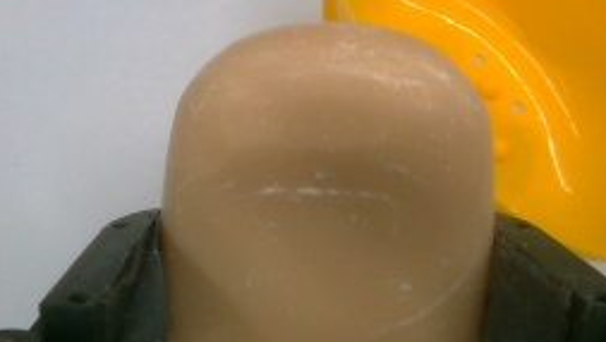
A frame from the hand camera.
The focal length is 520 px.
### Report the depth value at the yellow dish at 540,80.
The camera is 19.1 centimetres from the yellow dish at 540,80.

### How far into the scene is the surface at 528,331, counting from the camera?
Approximately 8.0 centimetres.

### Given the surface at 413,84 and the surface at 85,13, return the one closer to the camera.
The surface at 413,84 is closest.

